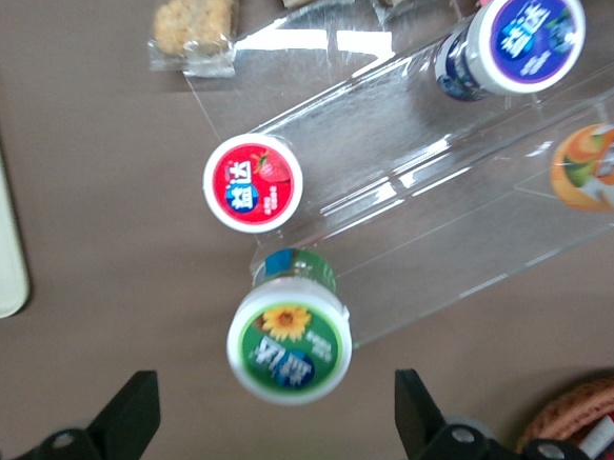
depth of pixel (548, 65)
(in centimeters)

Roughly 21.3 cm

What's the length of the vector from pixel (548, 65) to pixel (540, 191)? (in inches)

Roughly 3.0 in

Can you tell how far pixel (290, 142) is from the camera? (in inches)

Roughly 15.1 in

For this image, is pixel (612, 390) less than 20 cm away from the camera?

No

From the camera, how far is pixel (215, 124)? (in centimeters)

Roughly 38.3 cm

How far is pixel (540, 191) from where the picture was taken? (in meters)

Roughly 0.250 m

